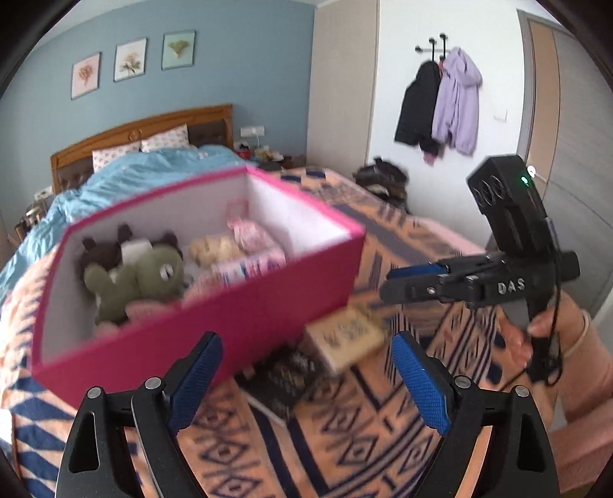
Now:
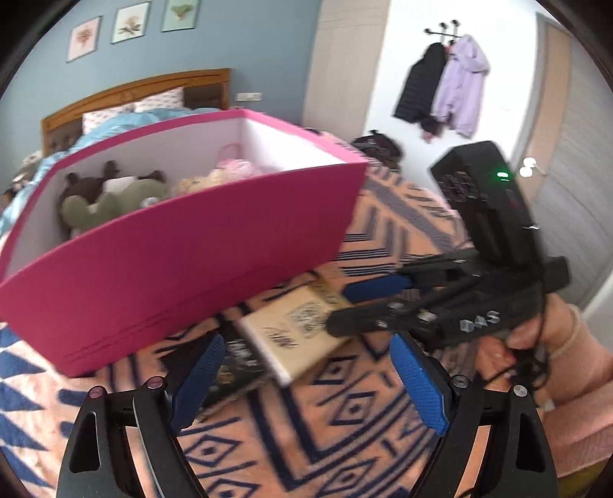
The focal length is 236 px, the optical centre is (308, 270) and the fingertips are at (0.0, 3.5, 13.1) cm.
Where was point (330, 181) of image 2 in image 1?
[333, 260]
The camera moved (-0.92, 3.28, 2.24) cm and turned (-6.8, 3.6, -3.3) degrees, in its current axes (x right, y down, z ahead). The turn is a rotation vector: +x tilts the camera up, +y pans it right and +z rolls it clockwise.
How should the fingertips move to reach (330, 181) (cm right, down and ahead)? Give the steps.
In image 1: (333, 260)
Lens distortion: small
Corrected for the turn = (333, 260) rotated by (6.8, -3.6, 3.3) degrees = (320, 233)
Disparity in y = 233 - 181 = 52 px
Pixels from centre = 233 - 270 = -37 px
Depth = (focal length · move down - pixels from centre · move ahead) / disparity = (236 · 3.28 - (-37) · 2.24) / 52 = (774.08 - (-82.88)) / 52 = 856.96 / 52 = 16.5 cm
Right of the camera ≈ 1.6 cm
Down from the camera ≈ -6.5 cm
From the fingertips = (right, down, depth) - fingertips = (1.6, -6.5, 16.5) - (0.0, 3.5, 13.1) = (1.6, -10.0, 3.4) cm
Is that point where the fingertips would close? no
